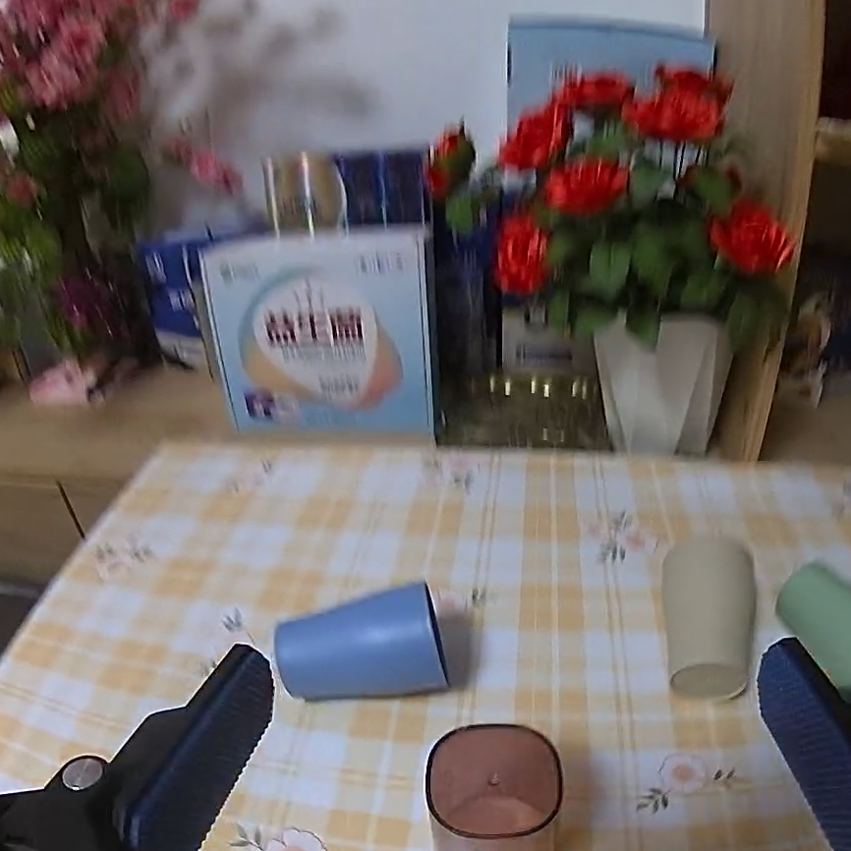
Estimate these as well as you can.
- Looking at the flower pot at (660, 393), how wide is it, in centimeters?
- 13.4 centimeters
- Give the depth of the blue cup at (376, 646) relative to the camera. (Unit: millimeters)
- 352 millimeters
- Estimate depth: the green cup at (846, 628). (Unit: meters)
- 0.360 meters
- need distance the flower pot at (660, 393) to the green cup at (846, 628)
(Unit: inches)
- 12.7 inches
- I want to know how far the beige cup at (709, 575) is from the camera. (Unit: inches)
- 15.7 inches
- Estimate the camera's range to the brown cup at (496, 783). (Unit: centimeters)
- 25.0 centimeters
